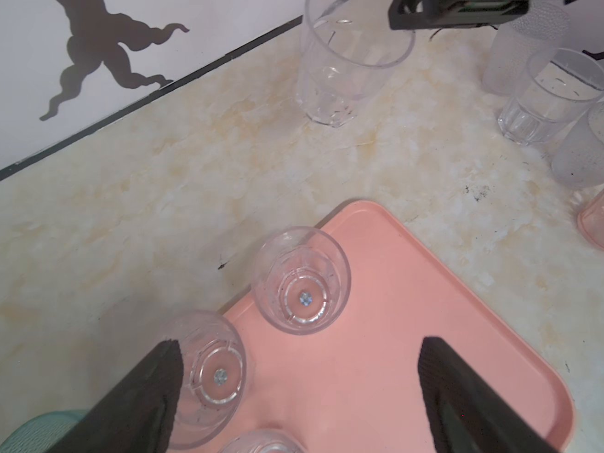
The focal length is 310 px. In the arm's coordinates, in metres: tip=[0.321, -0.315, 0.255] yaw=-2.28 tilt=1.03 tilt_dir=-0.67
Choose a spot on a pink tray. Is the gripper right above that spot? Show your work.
Pink tray: pixel (336, 386)
Where the gripper would land: (312, 381)
Offset right in the picture ≈ 0.022 m
Offset up in the picture ≈ -0.003 m
Picture right, in the arm's axes = (cos(yaw), sin(yaw)) = (cos(-2.28), sin(-2.28)) = (-0.651, -0.759)
Picture up, in the arm's axes = (-sin(yaw), cos(yaw)) = (0.759, -0.651)
Move = offset right * picture right + offset up * picture up = 0.022 * (-0.651, -0.759) + (-0.003) * (0.759, -0.651) = (-0.017, -0.015) m
Goal = tip + move = (0.321, -0.315) + (-0.017, -0.015) = (0.304, -0.330) m
Length of the move = sqrt((-0.017)^2 + (-0.015)^2) = 0.023 m
Lined up (within 0.02 m)? 0.023 >= 0.02, so no
